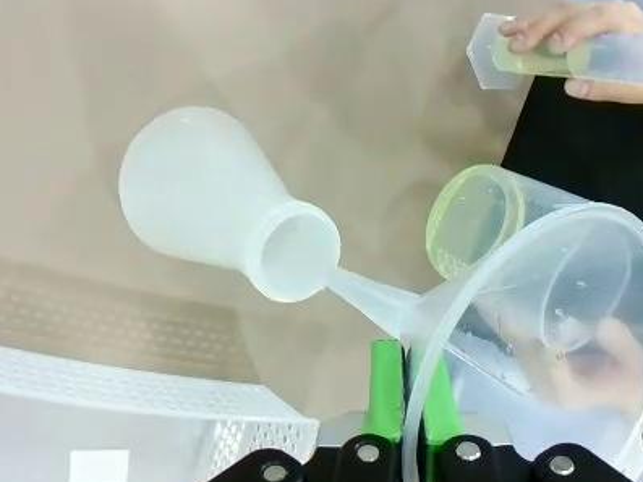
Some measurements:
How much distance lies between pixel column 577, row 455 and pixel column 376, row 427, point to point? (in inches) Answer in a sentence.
Pixel column 577, row 455 and pixel column 376, row 427 are 1.6 inches apart.

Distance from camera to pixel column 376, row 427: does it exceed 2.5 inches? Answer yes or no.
yes

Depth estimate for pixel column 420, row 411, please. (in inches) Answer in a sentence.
The camera is separated from pixel column 420, row 411 by 4.7 inches.

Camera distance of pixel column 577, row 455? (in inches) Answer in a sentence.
Pixel column 577, row 455 has a depth from the camera of 3.9 inches.

